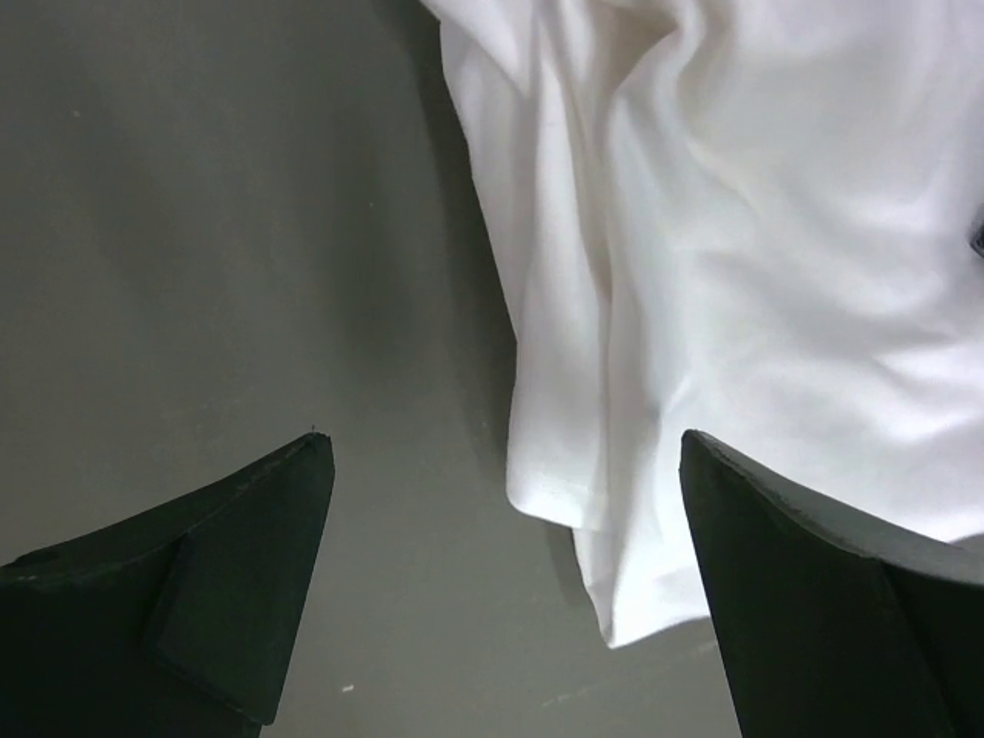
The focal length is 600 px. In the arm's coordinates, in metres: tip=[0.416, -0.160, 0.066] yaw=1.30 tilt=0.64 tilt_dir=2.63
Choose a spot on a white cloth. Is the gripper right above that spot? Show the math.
White cloth: pixel (732, 188)
Where the gripper would land: (480, 395)
Error right in the picture ~ 0.060 m
Error up in the picture ~ 0.062 m
Picture right, in the arm's axes = (cos(yaw), sin(yaw)) = (cos(1.30), sin(1.30)) = (0.267, 0.964)
Picture up, in the arm's axes = (-sin(yaw), cos(yaw)) = (-0.964, 0.267)
Move = error right * picture right + error up * picture up = 0.060 * (0.267, 0.964) + 0.062 * (-0.964, 0.267) = (-0.044, 0.074) m
Goal = tip + move = (0.416, -0.160) + (-0.044, 0.074) = (0.372, -0.086) m
Length of the move = sqrt((-0.044)**2 + 0.074**2) = 0.086 m
Lined up (within 0.02 m)? 0.086 >= 0.02, so no
